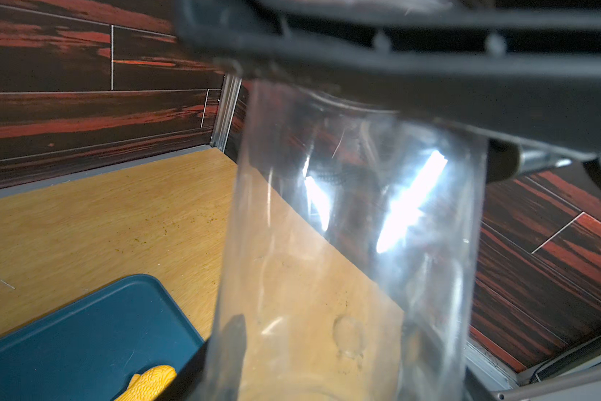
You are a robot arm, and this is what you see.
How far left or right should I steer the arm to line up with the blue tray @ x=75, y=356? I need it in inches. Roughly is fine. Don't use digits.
left by twelve inches
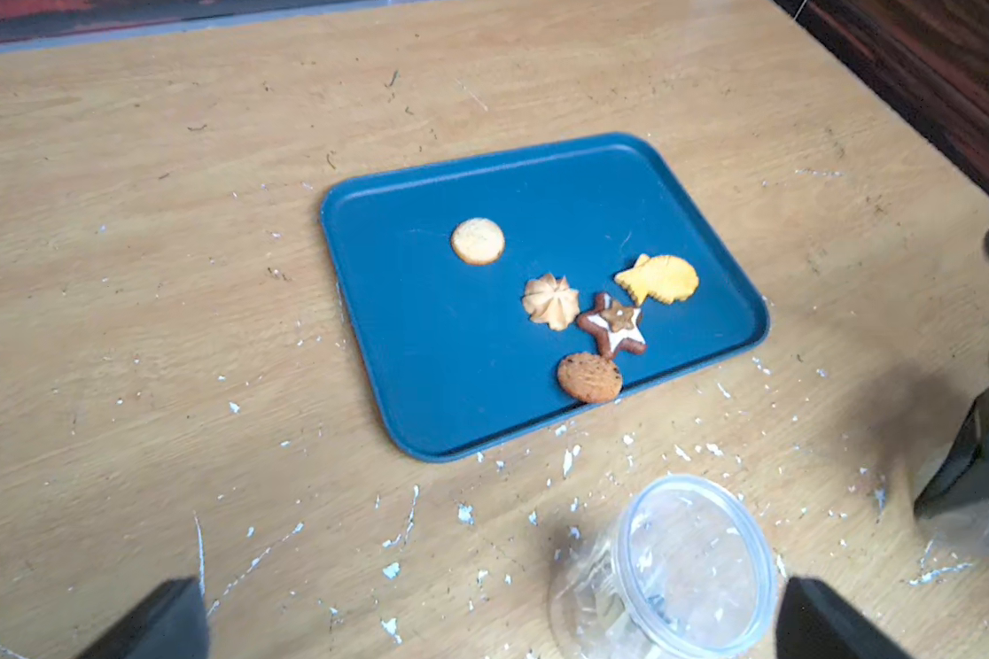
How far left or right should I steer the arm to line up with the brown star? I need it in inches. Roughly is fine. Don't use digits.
right by four inches
